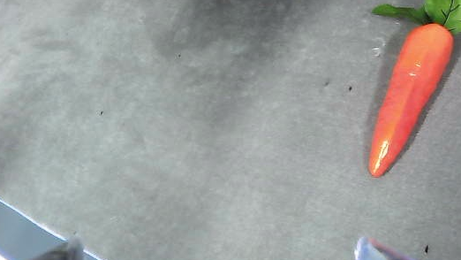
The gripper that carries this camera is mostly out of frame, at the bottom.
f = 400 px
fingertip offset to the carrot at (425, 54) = 16.9 centimeters right, then 4.3 centimeters up, then 23.2 centimeters forward
